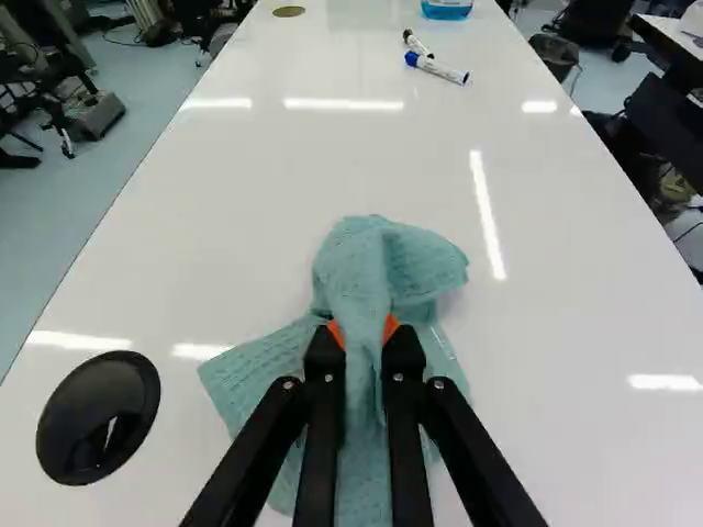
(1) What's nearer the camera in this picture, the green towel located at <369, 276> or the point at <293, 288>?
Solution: the green towel located at <369, 276>
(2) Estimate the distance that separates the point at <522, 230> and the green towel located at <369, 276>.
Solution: 20.3 centimetres
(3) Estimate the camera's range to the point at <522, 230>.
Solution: 26.7 centimetres
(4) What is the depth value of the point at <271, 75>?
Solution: 43.1 centimetres
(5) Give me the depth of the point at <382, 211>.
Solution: 27.9 centimetres
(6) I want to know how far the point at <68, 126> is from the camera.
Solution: 153.7 centimetres
